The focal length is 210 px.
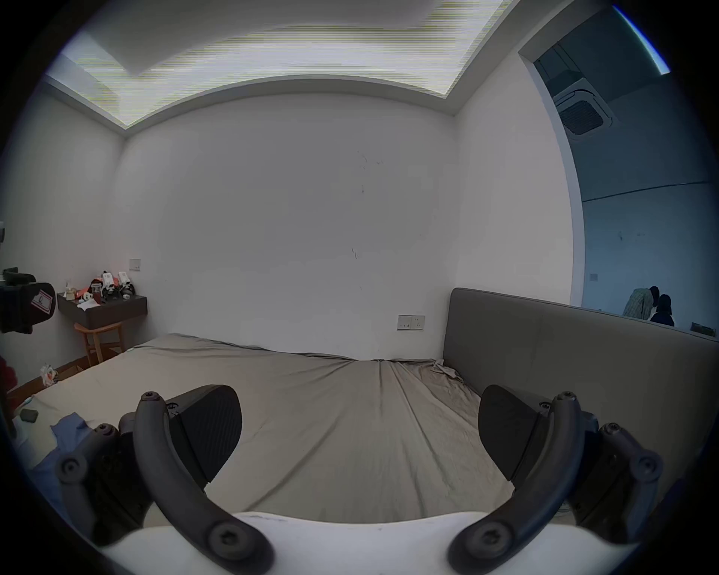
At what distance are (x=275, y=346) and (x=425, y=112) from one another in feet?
6.159

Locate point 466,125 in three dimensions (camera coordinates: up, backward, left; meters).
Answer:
(1.080, -1.030, -0.715)

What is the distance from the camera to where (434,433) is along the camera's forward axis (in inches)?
23.84

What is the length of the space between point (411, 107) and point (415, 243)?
98.7cm

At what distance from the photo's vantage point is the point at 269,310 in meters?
1.244

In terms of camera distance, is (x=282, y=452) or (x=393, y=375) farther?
(x=393, y=375)

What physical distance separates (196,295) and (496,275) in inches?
75.44

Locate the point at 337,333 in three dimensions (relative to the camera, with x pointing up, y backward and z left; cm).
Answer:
(-27.0, -124.8, 12.8)

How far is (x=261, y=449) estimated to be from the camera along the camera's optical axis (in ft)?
1.533

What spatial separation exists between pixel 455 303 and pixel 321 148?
4.152ft

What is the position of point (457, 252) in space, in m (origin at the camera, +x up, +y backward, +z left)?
(0.217, -1.186, -0.590)

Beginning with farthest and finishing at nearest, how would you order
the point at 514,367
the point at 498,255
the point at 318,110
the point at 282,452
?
the point at 318,110 → the point at 498,255 → the point at 514,367 → the point at 282,452

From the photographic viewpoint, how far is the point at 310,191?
1.174 meters

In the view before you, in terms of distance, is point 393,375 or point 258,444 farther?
point 393,375

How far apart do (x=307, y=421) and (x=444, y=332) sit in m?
0.944

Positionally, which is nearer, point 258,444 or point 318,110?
point 258,444

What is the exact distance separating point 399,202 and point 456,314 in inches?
29.19

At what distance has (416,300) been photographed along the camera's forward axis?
4.002ft

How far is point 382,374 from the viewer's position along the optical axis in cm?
108.1

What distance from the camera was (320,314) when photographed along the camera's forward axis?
123.9 cm

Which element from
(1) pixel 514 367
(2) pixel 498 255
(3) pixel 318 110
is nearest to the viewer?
(1) pixel 514 367

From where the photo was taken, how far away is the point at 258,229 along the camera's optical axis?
3.935 feet

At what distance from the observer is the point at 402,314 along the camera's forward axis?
4.036 ft
